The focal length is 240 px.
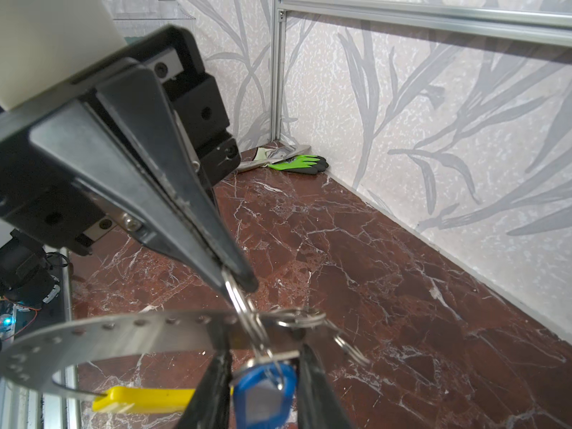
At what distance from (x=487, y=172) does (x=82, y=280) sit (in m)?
0.826

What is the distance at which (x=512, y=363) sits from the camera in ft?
1.403

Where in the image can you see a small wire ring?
(245, 308)

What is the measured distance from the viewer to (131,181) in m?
0.066

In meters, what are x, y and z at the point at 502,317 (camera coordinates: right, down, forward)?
(0.391, 0.176, 0.485)

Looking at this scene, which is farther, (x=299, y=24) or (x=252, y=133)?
(x=252, y=133)

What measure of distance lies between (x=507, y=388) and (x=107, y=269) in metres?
0.732

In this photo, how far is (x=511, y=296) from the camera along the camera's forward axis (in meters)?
0.530

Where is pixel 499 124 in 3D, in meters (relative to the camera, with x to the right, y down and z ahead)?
(0.368, -0.148, 0.467)

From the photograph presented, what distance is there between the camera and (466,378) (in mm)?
405

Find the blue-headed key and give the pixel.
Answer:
(264, 394)

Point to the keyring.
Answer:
[256, 330]

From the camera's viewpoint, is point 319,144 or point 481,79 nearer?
point 481,79

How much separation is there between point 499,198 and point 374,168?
26.3cm

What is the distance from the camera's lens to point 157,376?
35.4cm

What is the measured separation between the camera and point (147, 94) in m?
0.078

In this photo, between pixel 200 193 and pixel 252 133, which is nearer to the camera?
pixel 200 193

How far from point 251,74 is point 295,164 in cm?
32.0

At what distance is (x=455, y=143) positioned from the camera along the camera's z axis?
1.726ft

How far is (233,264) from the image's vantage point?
64mm
